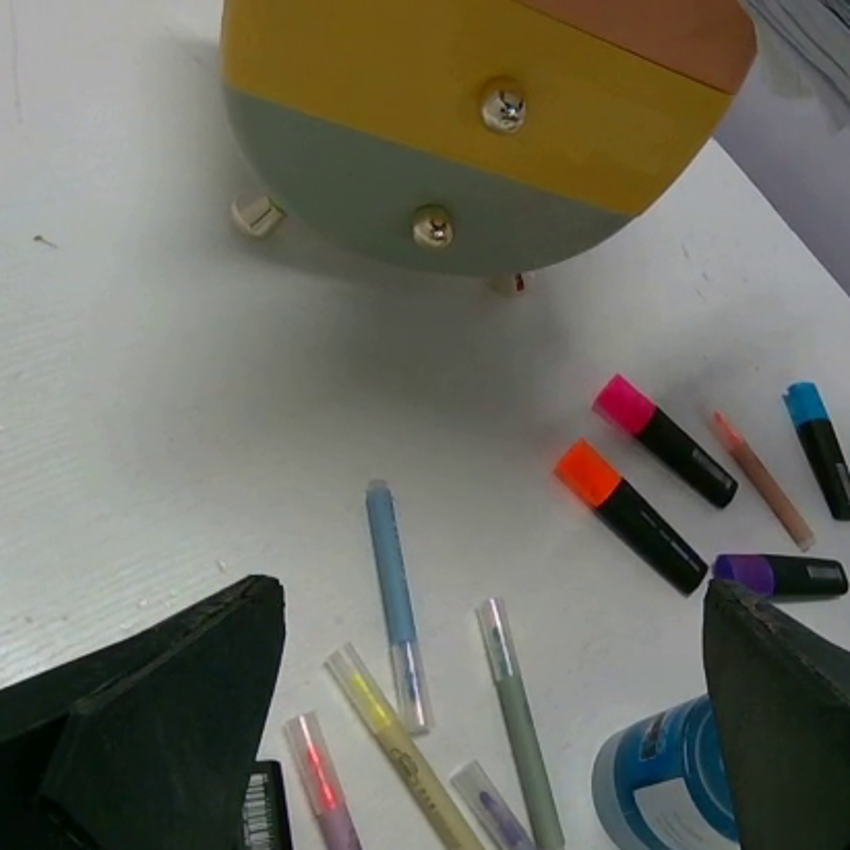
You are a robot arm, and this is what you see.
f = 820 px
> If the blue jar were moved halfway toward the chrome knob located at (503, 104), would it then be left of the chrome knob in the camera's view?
no
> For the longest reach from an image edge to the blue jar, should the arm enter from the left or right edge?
left
